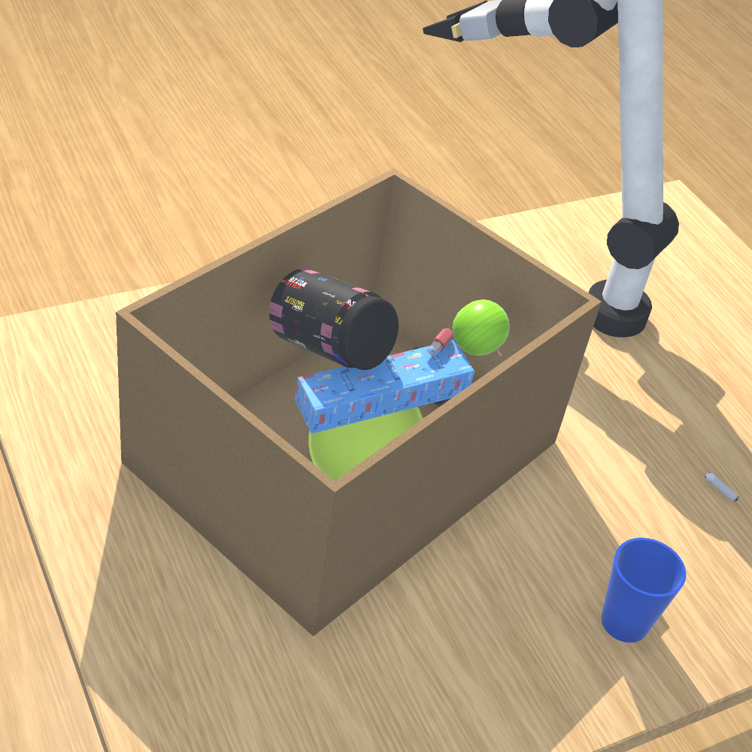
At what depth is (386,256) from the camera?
148.0 centimetres

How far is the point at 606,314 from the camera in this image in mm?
1565

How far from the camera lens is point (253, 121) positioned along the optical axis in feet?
10.768

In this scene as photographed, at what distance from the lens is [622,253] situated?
1.508m

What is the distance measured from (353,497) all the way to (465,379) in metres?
0.274

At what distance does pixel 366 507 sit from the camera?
1122mm

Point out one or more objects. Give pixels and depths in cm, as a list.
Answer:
- plug (440, 341): 130.9 cm
- box (382, 387): 127.5 cm

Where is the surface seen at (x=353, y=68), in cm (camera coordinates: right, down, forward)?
(-6.4, -89.5, 354.5)

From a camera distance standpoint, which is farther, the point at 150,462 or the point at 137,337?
the point at 150,462

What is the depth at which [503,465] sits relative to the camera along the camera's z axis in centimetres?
134.4

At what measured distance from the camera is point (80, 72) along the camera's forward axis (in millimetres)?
3352

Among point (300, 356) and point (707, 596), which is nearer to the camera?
point (707, 596)

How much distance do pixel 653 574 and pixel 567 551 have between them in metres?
0.110

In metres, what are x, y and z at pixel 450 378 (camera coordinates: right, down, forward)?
(0.080, 0.003, 1.300)

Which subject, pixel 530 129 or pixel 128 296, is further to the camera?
pixel 530 129

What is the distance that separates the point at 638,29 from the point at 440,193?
1804 mm

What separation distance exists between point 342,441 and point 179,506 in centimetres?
19.8

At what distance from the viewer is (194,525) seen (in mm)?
1277
